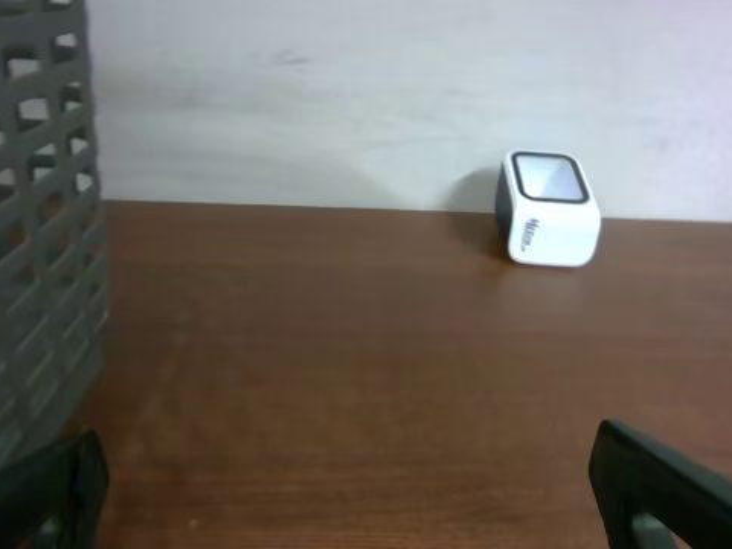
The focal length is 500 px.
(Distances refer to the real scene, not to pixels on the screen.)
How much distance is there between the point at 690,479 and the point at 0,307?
0.811 ft

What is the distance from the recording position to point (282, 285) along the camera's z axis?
460 millimetres

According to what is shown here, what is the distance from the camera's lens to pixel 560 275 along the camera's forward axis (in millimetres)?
516

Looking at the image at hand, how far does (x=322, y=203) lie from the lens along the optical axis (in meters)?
0.64

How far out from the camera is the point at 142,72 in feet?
1.79

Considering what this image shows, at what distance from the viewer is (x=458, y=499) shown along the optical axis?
27.8cm

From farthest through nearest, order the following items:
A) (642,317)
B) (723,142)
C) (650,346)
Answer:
(723,142)
(642,317)
(650,346)

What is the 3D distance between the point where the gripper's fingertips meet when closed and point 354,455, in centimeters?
21.8

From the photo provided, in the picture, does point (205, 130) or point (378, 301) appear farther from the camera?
point (205, 130)

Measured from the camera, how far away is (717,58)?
57.2cm

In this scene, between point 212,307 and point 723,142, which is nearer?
point 212,307

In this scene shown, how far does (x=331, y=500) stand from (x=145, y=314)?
0.23 metres

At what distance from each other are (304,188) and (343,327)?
0.879 ft

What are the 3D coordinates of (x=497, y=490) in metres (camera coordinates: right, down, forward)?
(0.076, 0.125, 0.286)

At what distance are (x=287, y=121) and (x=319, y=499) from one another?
1.446 ft

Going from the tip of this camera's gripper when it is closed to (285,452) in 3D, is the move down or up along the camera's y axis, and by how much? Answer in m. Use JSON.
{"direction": "down", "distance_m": 0.074}

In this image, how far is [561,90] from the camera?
582mm

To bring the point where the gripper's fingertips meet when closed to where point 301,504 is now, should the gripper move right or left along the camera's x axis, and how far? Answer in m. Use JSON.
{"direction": "left", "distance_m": 0.032}

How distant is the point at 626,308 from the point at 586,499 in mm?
239

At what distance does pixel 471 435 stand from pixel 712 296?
34.3cm

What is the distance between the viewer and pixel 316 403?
0.33 meters

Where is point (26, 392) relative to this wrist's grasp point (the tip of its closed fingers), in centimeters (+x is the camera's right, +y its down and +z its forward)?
(-16.2, 2.4, 13.9)

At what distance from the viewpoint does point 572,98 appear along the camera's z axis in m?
0.59

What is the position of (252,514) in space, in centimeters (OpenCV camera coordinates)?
(-6.1, 12.8, 26.1)

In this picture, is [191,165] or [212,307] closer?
[212,307]

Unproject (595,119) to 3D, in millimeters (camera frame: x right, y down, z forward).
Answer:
(276, -187, 601)

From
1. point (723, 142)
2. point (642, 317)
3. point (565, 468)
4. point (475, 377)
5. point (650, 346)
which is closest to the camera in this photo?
point (565, 468)
